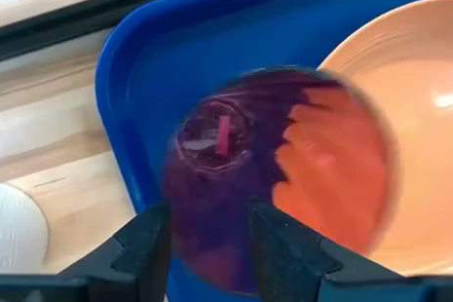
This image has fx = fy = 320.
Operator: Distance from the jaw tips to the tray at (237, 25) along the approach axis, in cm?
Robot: 17.9
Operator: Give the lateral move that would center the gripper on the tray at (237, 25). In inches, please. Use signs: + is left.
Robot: -1.3
